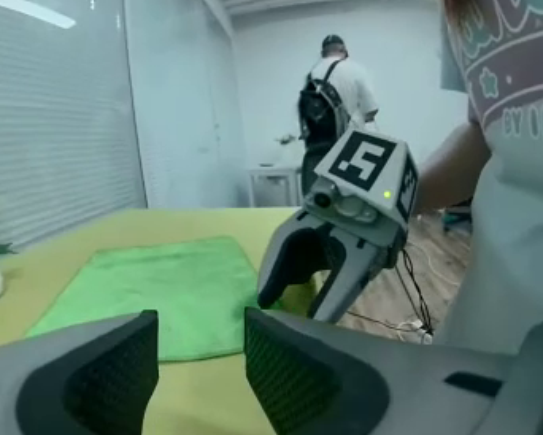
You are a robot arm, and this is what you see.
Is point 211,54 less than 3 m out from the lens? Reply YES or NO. YES
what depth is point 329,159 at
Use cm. Roughly 26 cm
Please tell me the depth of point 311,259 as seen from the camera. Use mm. Roughly 284 mm
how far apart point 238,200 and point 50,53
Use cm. Roughly 220 cm
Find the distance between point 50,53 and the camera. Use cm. Roughly 38 cm
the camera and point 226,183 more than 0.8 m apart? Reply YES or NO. YES
